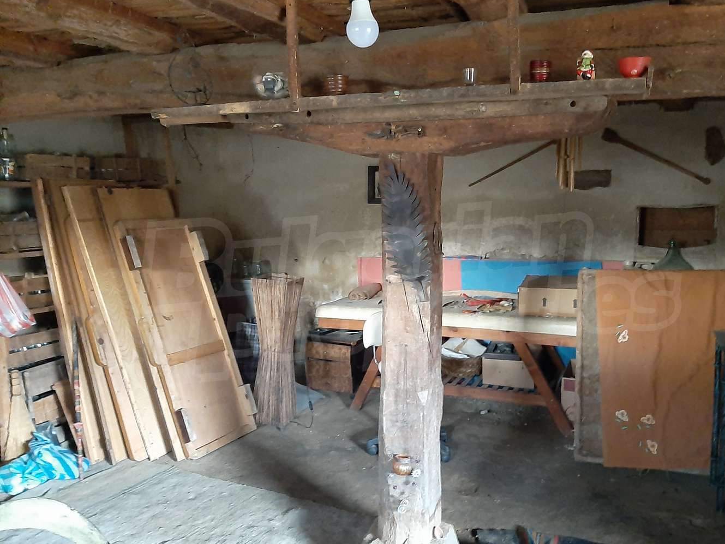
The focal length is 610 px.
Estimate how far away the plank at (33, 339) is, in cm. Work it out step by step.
Opposite edges: (8, 345), (58, 333)
Real size ≈ 31.1 cm
Size in pixels = √((58 − 8)² + (345 − 333)²) = 51 px
Depth = focal length × real size / size in pixels = 610 × 31.1 / 51 = 372.0 cm
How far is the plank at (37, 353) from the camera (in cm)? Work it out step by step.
Opposite edges: (8, 361), (60, 350)
Real size ≈ 32.1 cm
Size in pixels = √((60 − 8)² + (361 − 350)²) = 53 px
Depth = focal length × real size / size in pixels = 610 × 32.1 / 53 = 369.5 cm
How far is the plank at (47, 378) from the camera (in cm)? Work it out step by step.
Opposite edges: (23, 385), (66, 370)
Real size ≈ 28.1 cm
Size in pixels = √((66 − 23)² + (385 − 370)²) = 46 px
Depth = focal length × real size / size in pixels = 610 × 28.1 / 46 = 372.6 cm
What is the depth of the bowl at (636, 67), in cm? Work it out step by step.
Opposite edges: (618, 65), (649, 65)
Real size ≈ 10.1 cm
Size in pixels = 649 − 618 = 31 px
Depth = focal length × real size / size in pixels = 610 × 10.1 / 31 = 198.7 cm
